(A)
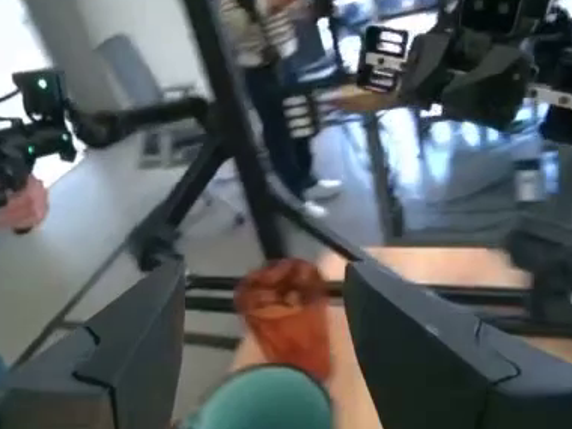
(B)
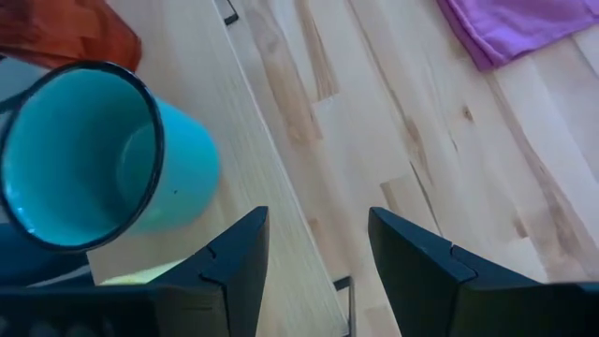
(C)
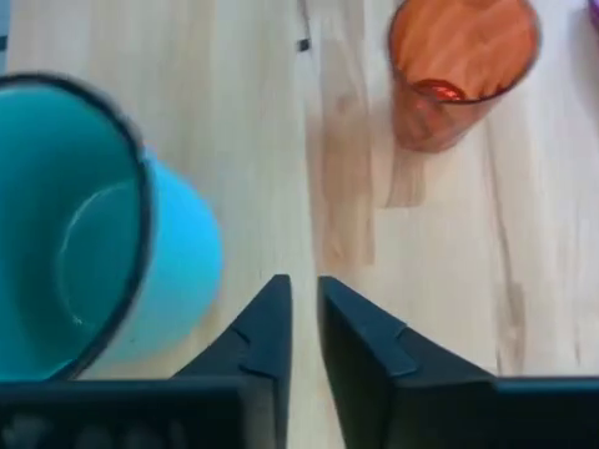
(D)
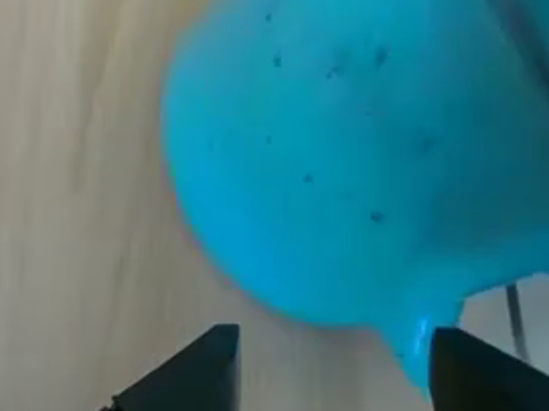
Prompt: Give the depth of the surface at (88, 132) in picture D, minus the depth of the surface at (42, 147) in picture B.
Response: -36 mm

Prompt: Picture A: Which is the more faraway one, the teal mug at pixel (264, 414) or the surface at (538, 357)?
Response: the teal mug at pixel (264, 414)

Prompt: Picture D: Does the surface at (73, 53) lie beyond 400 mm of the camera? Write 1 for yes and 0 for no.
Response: 0

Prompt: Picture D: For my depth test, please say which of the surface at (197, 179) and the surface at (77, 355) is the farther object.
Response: the surface at (197, 179)

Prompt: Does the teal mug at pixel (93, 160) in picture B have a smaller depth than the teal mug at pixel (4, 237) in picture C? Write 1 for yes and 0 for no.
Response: 0

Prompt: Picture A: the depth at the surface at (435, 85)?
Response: approx. 360 mm

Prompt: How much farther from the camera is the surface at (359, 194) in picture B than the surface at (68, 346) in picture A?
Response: 321 mm

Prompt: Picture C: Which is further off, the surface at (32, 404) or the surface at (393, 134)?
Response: the surface at (393, 134)

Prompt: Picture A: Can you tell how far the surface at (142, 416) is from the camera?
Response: approx. 66 mm

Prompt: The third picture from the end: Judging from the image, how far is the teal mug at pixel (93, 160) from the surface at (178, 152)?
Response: approx. 95 mm

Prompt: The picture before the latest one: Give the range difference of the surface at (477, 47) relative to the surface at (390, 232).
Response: approx. -50 mm

